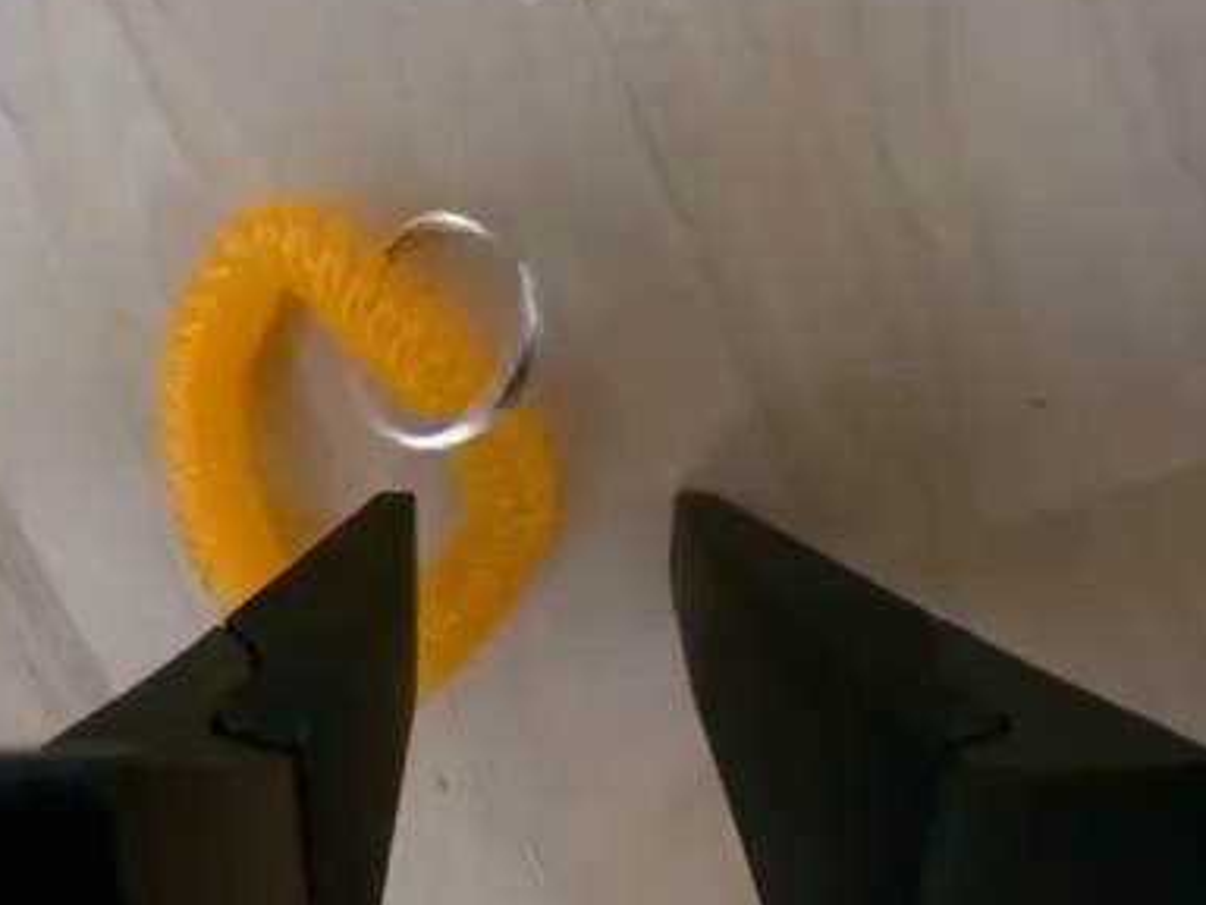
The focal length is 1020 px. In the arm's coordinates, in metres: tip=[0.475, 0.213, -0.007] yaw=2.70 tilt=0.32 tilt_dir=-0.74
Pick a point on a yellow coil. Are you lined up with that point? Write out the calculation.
Yellow coil: at (290, 246)
Going straight down, the gripper lands at: (561, 540)
Error right in the image ≈ -0.027 m
Error up in the image ≈ 0.031 m
Image right, in the arm's axes = (cos(yaw), sin(yaw)) = (cos(2.70), sin(2.70)) = (-0.904, 0.427)
Image up, in the arm's axes = (-sin(yaw), cos(yaw)) = (-0.427, -0.904)
Move = error right · image right + error up · image up = -0.027 · (-0.904, 0.427) + 0.031 · (-0.427, -0.904) = (0.011, -0.040) m
Target = tip + move = (0.475, 0.213) + (0.011, -0.040) = (0.486, 0.173) m
Length of the move = √(0.011² + (-0.040)²) = 0.041 m
Lined up (within 0.02 m)? 0.041 ≥ 0.02, so no
